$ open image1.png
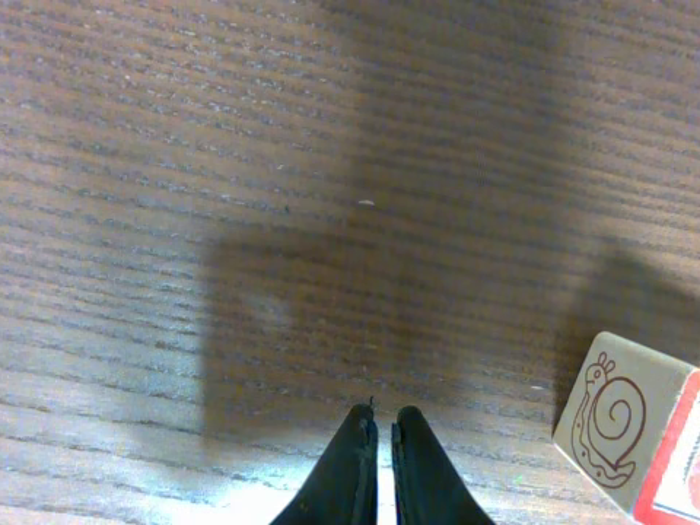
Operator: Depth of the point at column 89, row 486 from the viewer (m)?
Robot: about 0.11m
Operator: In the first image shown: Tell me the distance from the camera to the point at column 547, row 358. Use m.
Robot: about 0.11m
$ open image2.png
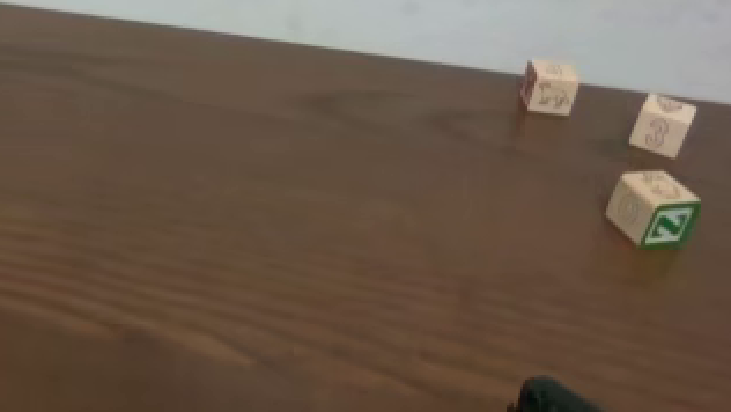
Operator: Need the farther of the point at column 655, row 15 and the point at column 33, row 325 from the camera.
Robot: the point at column 655, row 15
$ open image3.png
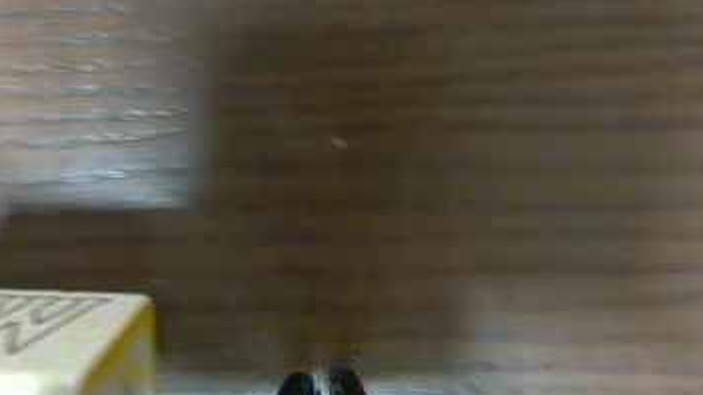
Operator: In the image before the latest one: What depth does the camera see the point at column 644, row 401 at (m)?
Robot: about 0.35m
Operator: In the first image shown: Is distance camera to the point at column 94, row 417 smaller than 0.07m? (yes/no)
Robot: no
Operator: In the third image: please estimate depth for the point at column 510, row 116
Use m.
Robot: about 0.10m
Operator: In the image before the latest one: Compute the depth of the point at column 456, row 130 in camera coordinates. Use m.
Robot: about 0.52m
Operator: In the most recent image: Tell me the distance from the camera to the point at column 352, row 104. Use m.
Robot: about 0.10m
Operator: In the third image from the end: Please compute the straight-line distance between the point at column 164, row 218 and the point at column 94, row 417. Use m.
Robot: about 0.05m
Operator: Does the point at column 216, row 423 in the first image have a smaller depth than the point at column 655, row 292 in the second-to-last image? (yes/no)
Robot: yes
